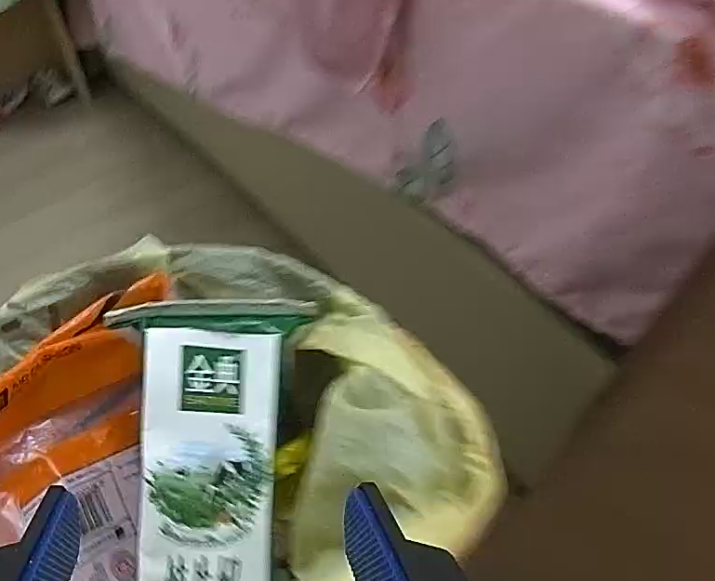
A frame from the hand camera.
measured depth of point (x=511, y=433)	0.618m
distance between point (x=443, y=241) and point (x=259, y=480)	0.418m
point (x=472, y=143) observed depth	0.480m
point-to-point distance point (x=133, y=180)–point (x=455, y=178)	0.898m
